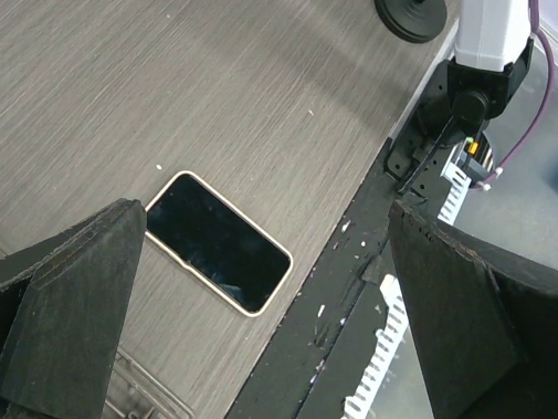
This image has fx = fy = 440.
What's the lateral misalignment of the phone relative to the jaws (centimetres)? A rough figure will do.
7 centimeters left
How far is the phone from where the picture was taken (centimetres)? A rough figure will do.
42 centimeters
